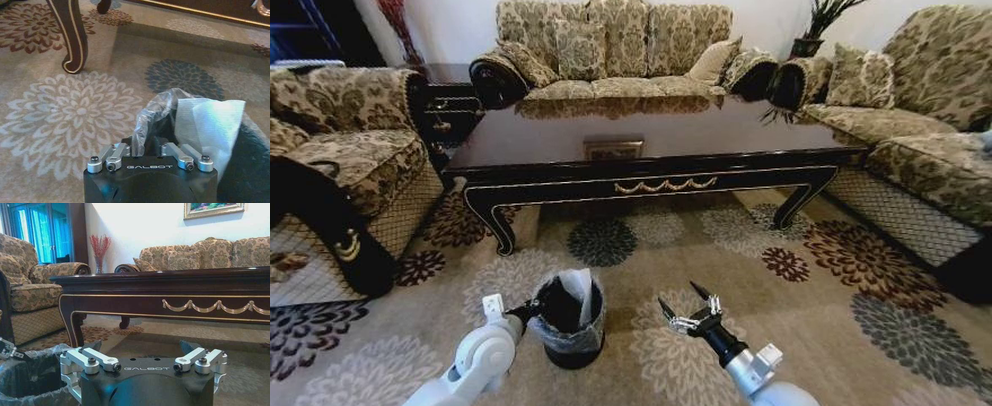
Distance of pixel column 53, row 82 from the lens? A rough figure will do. Roughly 63 cm.
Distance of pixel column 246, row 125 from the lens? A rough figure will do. Roughly 27 cm.
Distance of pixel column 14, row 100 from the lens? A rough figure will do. Roughly 55 cm.
